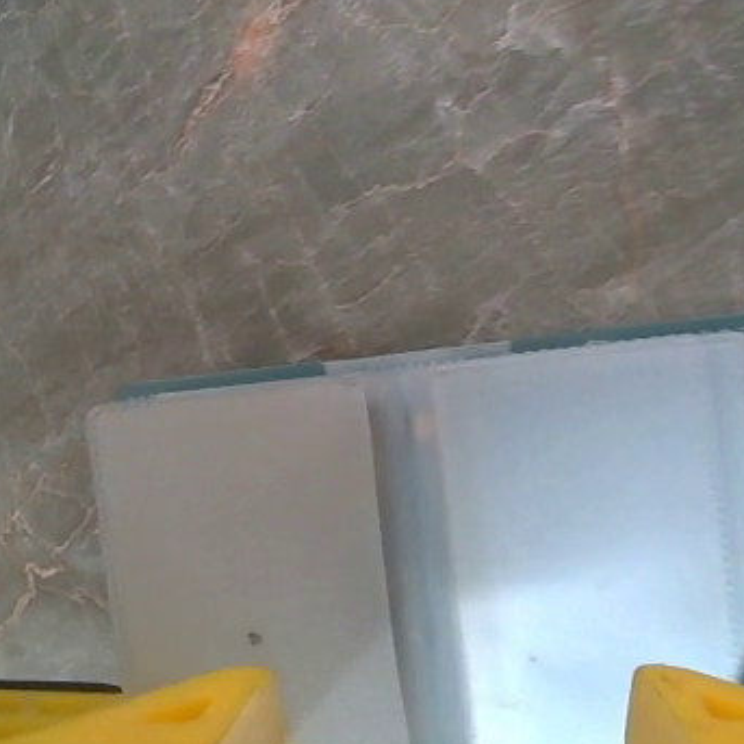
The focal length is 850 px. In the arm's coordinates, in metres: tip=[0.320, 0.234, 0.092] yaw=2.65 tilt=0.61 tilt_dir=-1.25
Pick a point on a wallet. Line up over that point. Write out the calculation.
Wallet: at (454, 539)
Going straight down, the gripper lands at: (619, 566)
Gap right in the image: about -0.032 m
Gap up in the image: about 0.002 m
Image right, in the arm's axes = (cos(yaw), sin(yaw)) = (cos(2.65), sin(2.65)) = (-0.882, 0.472)
Image up, in the arm's axes = (-sin(yaw), cos(yaw)) = (-0.472, -0.882)
Move = gap right * image right + gap up * image up = -0.032 * (-0.882, 0.472) + 0.002 * (-0.472, -0.882) = (0.027, -0.017) m
Target = tip + move = (0.320, 0.234) + (0.027, -0.017) = (0.347, 0.217) m
Length of the move = sqrt(0.027^2 + (-0.017)^2) = 0.032 m
Already lined up (within 0.02 m)? 0.032 >= 0.02, so no
